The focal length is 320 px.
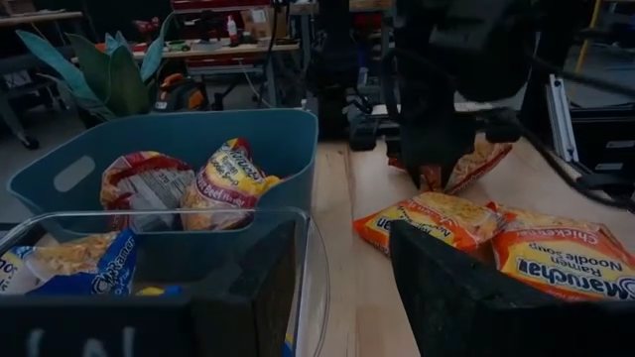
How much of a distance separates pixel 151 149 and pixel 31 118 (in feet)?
14.207

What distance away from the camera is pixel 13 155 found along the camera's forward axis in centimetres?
272.4

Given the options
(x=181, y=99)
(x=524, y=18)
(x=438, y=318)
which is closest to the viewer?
(x=438, y=318)

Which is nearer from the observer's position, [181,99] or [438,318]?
[438,318]

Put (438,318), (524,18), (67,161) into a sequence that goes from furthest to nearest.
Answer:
(67,161)
(524,18)
(438,318)

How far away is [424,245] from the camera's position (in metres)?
0.084

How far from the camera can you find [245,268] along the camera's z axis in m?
0.070

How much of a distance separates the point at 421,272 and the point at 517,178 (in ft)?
1.516

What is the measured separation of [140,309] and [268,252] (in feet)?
0.149

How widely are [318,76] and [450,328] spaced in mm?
515

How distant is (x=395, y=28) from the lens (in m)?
0.305

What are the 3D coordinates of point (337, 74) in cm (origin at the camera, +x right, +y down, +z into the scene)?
(3.0, -18.0, 54.0)

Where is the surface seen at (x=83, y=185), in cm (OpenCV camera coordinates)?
(-26.2, 0.5, 35.2)

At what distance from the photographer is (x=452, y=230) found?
0.312 metres

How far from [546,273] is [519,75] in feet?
0.542

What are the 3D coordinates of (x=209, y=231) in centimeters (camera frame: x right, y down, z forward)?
(-9.3, 4.2, 27.1)

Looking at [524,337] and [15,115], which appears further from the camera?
[15,115]

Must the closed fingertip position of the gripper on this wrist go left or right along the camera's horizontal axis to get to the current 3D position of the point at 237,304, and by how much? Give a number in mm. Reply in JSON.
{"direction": "left", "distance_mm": 24}

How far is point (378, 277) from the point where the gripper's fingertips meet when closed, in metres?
0.226

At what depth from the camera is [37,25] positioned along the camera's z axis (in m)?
3.217

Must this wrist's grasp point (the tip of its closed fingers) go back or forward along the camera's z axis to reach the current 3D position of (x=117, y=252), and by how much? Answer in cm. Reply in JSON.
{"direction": "forward", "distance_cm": 11.4}

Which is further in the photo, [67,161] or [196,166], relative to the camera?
[196,166]

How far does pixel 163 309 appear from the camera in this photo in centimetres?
3.4

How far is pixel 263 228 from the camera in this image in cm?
26.6

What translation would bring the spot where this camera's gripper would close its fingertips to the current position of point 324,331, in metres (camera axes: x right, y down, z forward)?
(-0.006, 0.106, 0.158)

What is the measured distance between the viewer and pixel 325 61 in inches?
20.46

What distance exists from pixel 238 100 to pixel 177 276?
3.169 metres
